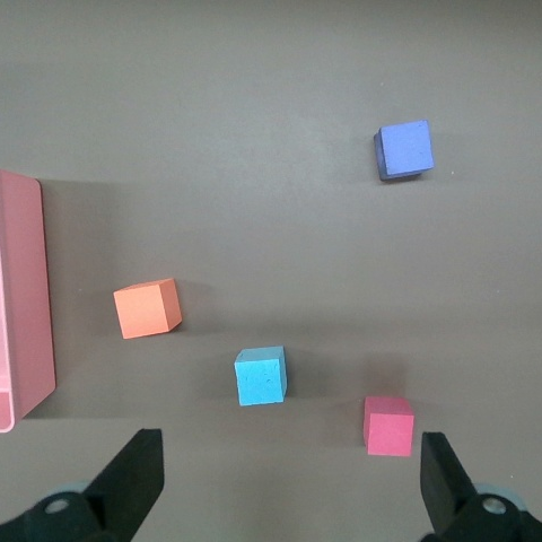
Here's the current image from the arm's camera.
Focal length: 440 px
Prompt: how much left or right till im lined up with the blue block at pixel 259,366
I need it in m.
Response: left by 0.071 metres

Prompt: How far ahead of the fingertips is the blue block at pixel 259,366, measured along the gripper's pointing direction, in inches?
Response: roughly 15.5 inches

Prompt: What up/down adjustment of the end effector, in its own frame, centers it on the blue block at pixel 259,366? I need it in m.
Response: down by 0.089 metres

